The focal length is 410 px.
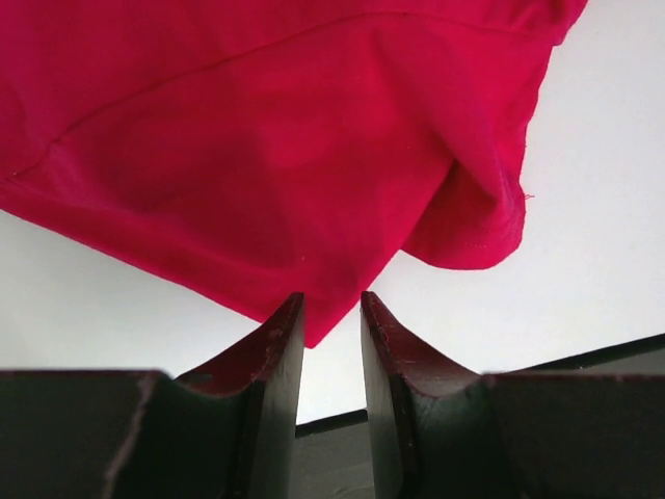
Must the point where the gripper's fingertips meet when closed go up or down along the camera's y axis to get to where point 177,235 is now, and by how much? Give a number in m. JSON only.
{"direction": "up", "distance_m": 0.024}

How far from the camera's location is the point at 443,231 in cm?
15.3

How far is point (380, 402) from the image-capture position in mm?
92

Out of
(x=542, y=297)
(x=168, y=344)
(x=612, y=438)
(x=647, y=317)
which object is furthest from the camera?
(x=647, y=317)

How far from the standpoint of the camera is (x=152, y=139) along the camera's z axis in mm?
133

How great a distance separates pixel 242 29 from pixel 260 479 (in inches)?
4.59

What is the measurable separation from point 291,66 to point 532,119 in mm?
92

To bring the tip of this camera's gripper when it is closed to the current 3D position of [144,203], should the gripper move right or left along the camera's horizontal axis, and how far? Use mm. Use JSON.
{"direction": "left", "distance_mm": 65}

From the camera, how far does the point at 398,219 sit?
0.15 meters

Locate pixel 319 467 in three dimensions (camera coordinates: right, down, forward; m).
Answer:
(-0.010, 0.125, 0.235)

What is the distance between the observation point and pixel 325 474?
0.24m

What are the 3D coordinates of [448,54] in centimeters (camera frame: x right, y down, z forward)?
(3.4, -6.1, 12.3)

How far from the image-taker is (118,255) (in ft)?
0.49

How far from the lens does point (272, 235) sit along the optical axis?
15.4cm

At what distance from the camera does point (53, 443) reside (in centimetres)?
3.1

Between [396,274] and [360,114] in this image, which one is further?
[396,274]

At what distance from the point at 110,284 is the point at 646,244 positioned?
0.790 ft

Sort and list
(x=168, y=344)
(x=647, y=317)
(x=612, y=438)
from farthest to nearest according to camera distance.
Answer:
(x=647, y=317), (x=168, y=344), (x=612, y=438)

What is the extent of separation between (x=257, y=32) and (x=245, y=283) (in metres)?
0.09

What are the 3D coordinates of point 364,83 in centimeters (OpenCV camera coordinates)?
(0.9, -5.4, 13.0)

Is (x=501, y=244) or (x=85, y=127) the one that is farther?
(x=501, y=244)

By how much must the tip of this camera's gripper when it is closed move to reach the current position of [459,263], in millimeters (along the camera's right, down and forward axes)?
(49, -14, 6)

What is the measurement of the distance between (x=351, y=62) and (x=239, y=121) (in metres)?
0.04

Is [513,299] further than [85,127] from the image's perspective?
Yes

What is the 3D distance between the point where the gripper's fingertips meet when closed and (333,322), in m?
0.03

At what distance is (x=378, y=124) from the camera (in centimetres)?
13.8

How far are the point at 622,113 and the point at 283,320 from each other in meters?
0.15
